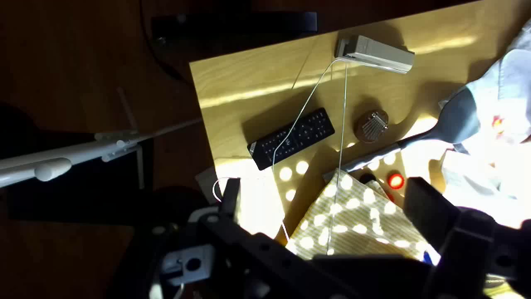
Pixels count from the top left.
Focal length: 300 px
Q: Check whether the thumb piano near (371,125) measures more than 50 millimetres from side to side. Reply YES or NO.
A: YES
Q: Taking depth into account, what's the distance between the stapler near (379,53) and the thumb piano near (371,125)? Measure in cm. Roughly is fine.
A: 13 centimetres
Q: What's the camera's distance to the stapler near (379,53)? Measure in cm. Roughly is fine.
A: 53 centimetres
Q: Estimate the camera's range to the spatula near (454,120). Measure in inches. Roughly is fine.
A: 23 inches
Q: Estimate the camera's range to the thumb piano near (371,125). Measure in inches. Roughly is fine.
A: 22 inches
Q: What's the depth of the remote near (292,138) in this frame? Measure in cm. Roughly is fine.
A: 56 centimetres
